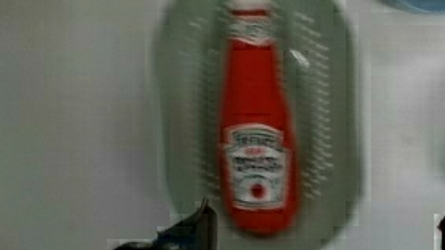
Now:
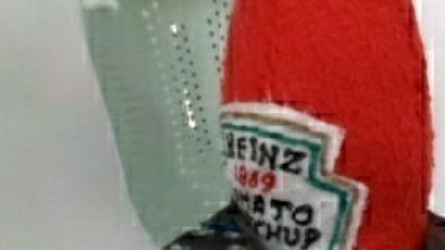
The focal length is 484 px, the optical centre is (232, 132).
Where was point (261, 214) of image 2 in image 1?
moved
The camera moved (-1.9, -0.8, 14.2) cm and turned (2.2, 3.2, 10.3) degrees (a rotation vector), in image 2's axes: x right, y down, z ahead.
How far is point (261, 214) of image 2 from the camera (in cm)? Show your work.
Match in image 1: it moved, so can't triangulate
Depth by eye ≈ 13.3 cm
